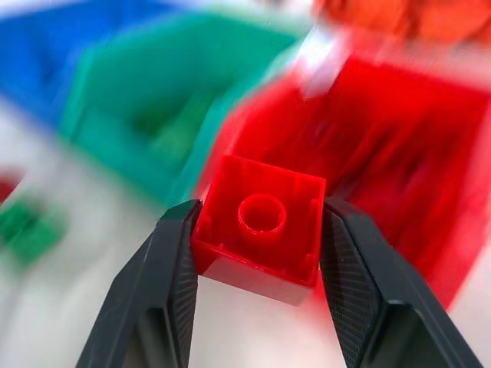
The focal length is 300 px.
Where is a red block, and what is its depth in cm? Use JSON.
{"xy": [256, 235], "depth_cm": 7.9}
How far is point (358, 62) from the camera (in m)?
0.215
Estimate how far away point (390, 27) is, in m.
0.379
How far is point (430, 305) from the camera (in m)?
0.056
